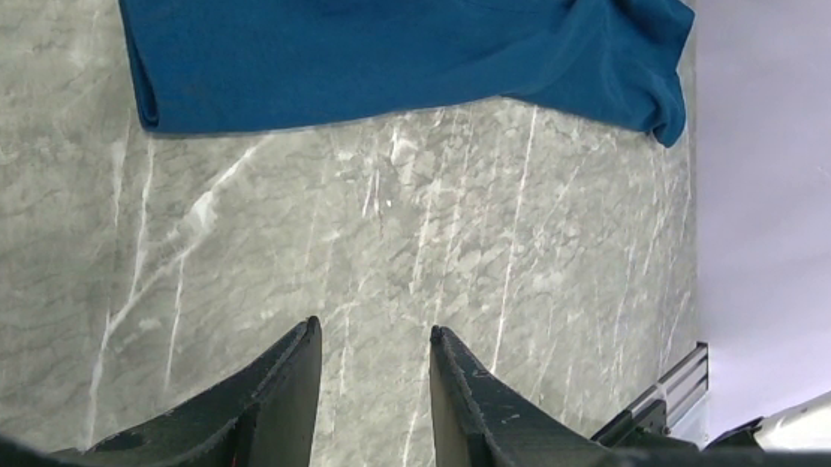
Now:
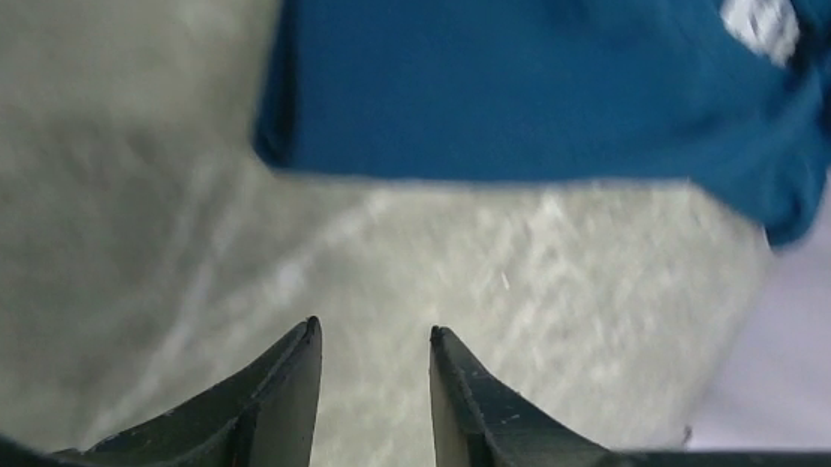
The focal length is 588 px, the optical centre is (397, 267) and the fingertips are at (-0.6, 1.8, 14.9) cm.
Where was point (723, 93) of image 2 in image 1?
[506, 24]
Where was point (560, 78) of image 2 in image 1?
[347, 44]
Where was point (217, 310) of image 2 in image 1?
[161, 240]
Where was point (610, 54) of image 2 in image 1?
[381, 21]
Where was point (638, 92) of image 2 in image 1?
[424, 41]
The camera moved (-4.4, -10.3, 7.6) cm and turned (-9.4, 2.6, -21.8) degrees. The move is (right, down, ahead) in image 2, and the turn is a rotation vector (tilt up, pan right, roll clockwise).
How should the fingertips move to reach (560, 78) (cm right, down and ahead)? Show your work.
Same point in image 1: (347, 44)
Lens distortion: small
Without the rotation = (347, 44) rotated by (9.4, -2.6, 21.8) degrees = (428, -81)
Shift in y = -81 - 78 = -159 px
Pixels from centre = -81 - 267 = -348 px
Depth = (focal length * move down - pixels from centre * move ahead) / shift = (588 * (-10.3) - (-348) * 7.6) / (-159) = (-6056.4 - (-2644.8)) / (-159) = -3411.6 / (-159) = 21.5 cm
Right of the camera = (x - centre x) * depth / focal length = (560 - 397) * 21.5 / 588 = 6.0 cm
Down from the camera = (y - centre y) * depth / focal length = (78 - 267) * 21.5 / 588 = -6.9 cm
Offset = (right, down, depth) - fingertips = (6.0, -6.9, 21.5) - (-0.6, 1.8, 14.9) = (6.6, -8.7, 6.6) cm
Would the fingertips close on that exact spot? no
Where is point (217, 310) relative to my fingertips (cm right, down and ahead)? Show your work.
Same point in image 1: (161, 240)
Lens distortion: small
Without the rotation = (161, 240) rotated by (9.4, -2.6, 21.8) degrees = (169, 46)
Shift in y = 46 - 310 = -264 px
Pixels from centre = 46 - 267 = -221 px
Depth = (focal length * move down - pixels from centre * move ahead) / shift = (588 * (-10.3) - (-221) * 7.6) / (-264) = (-6056.4 - (-1679.6)) / (-264) = -4376.8 / (-264) = 16.6 cm
Right of the camera = (x - centre x) * depth / focal length = (217 - 397) * 16.6 / 588 = -5.1 cm
Down from the camera = (y - centre y) * depth / focal length = (310 - 267) * 16.6 / 588 = 1.2 cm
Offset = (right, down, depth) - fingertips = (-5.1, 1.2, 16.6) - (-0.6, 1.8, 14.9) = (-4.5, -0.6, 1.7) cm
Would the fingertips close on that exact spot? maybe
